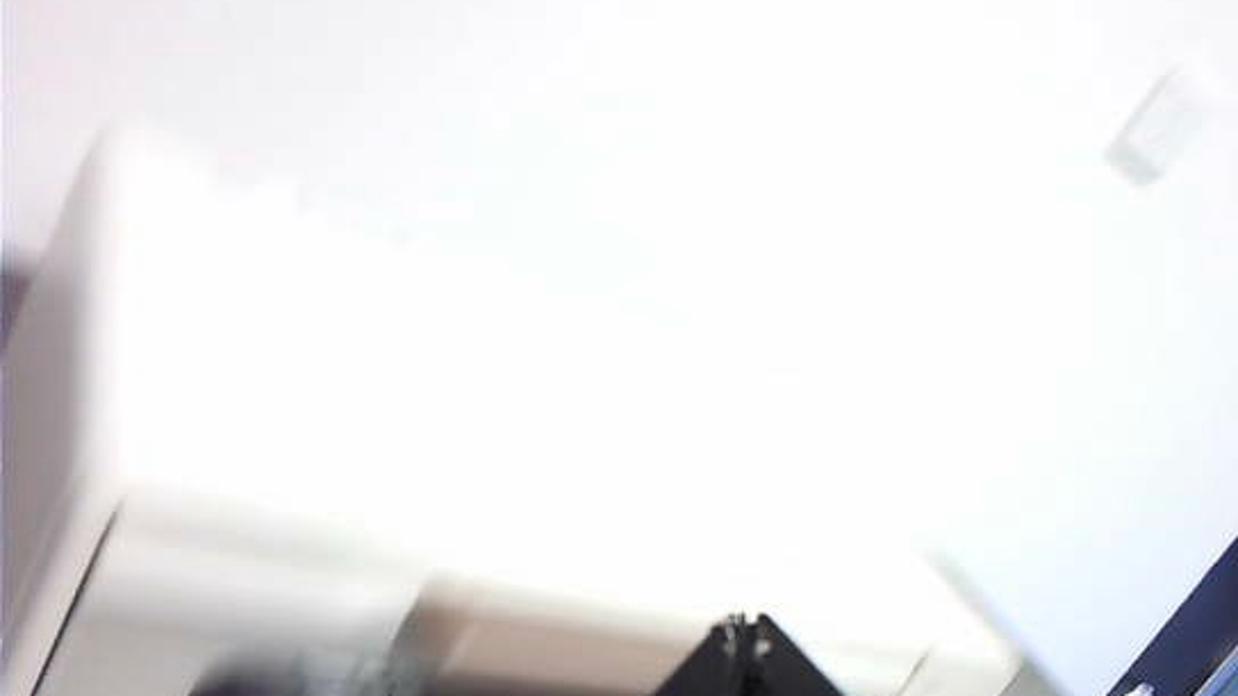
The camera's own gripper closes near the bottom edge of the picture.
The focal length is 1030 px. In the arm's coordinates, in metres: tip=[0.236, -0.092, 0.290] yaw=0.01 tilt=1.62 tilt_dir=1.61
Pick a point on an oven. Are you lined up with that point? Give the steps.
Oven: pixel (342, 485)
Where the gripper would land, going straight down: below the picture
Offset right in the picture ≈ -0.075 m
Offset up in the picture ≈ 0.136 m
Picture right, in the arm's axes = (cos(yaw), sin(yaw)) = (cos(0.01), sin(0.01)) = (1.000, 0.010)
Picture up, in the arm's axes = (-sin(yaw), cos(yaw)) = (-0.010, 1.000)
Move = offset right * picture right + offset up * picture up = -0.075 * (1.000, 0.010) + 0.136 * (-0.010, 1.000) = (-0.076, 0.135) m
Target = tip + move = (0.236, -0.092) + (-0.076, 0.135) = (0.160, 0.043) m
Distance to move = sqrt((-0.076)^2 + 0.135^2) = 0.155 m
Lined up (within 0.02 m)? 0.155 >= 0.02, so no
